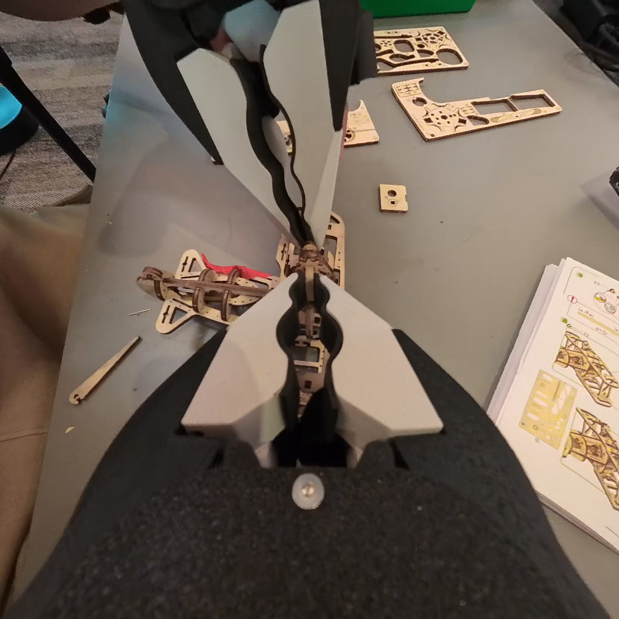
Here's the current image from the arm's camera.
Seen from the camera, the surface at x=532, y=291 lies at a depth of 20.8 cm.
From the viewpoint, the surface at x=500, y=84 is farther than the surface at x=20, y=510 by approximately 14.9 cm.
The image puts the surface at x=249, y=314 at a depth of 10.4 cm.
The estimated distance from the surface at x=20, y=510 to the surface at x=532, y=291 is 37.1 cm.
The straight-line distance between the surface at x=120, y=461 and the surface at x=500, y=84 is 47.0 cm.
